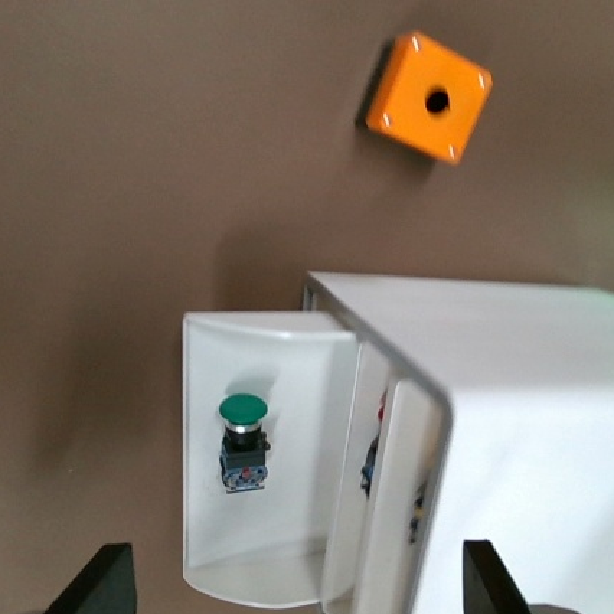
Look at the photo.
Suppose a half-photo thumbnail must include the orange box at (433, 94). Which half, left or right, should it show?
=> right
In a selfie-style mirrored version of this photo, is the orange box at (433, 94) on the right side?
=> no
